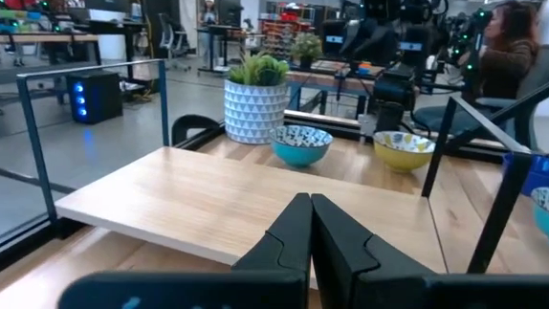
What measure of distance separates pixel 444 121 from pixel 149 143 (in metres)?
2.95

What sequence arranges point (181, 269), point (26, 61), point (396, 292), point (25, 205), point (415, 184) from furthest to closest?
point (26, 61) → point (25, 205) → point (415, 184) → point (181, 269) → point (396, 292)

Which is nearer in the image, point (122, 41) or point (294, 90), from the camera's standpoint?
point (294, 90)

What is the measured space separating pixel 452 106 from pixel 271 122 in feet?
1.23

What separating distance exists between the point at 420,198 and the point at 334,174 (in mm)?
168

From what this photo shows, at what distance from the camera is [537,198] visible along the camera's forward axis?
422 mm

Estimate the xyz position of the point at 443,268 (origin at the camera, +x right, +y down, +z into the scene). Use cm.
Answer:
(16.3, 11.0, 29.0)

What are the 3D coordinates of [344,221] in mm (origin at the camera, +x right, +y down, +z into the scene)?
(19, 18, 81)

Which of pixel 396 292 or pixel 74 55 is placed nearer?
pixel 396 292

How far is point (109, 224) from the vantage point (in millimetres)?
322

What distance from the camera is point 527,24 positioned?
1973 millimetres

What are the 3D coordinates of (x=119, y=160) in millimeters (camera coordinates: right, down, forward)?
(-1271, 47, 2580)

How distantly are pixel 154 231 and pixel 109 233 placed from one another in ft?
0.29

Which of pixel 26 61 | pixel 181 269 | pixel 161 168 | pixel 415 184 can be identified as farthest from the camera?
pixel 26 61

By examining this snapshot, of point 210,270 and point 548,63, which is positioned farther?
point 548,63

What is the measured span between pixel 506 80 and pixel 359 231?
255.5cm

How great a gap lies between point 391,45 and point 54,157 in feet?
9.19

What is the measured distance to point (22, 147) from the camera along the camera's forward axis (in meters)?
2.66

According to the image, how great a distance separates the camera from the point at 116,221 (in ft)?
1.05

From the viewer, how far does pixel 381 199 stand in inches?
16.32

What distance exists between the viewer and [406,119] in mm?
716

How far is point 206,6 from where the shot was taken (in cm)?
427.4

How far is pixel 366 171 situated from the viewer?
0.58m
